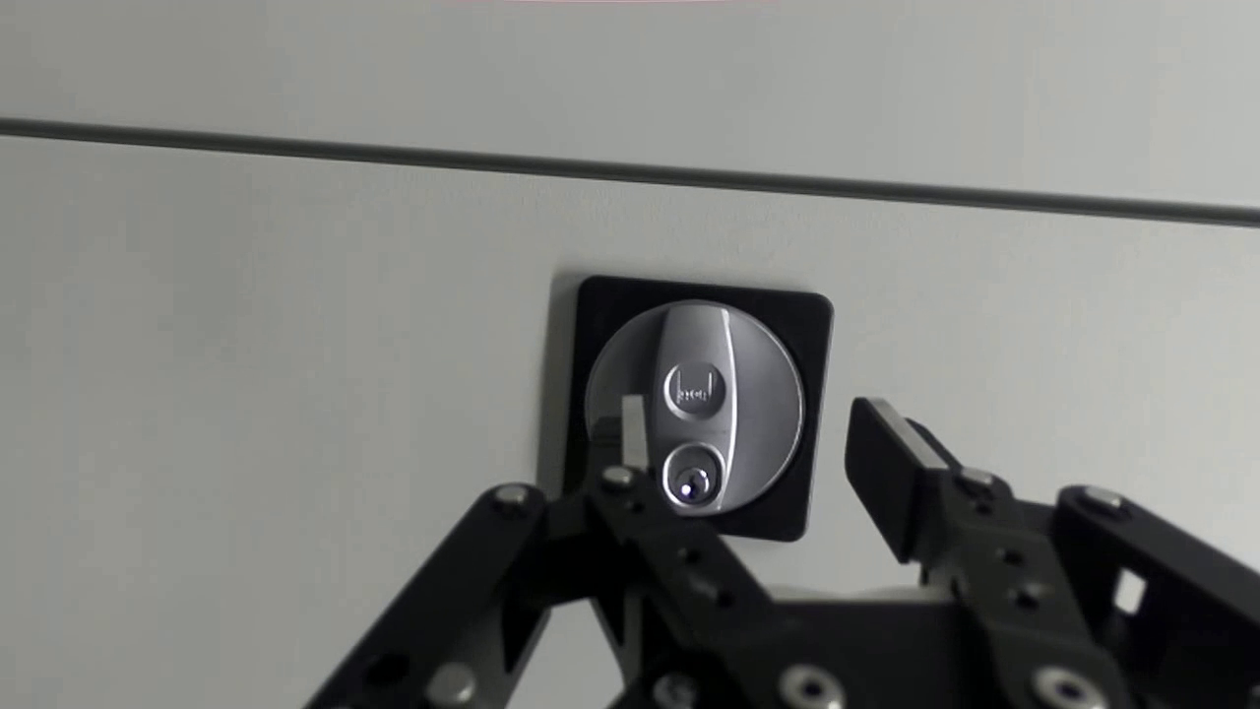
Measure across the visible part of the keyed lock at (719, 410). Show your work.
Real span ≈ 8.5 cm
Edge pixels: (570, 398), (818, 418)
Apparent span = √((818 - 570)² + (418 - 398)²) = 249 px
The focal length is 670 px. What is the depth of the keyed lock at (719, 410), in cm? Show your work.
Distance = focal length · real span / apparent span = 670 · 8.5 / 249 = 22.9 cm
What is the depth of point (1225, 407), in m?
0.228
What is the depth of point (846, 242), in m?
0.227
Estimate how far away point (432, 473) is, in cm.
24.5
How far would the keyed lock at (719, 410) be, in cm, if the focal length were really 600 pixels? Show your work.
Distance = focal length · real span / apparent span = 600 · 8.5 / 249 = 20.5 cm
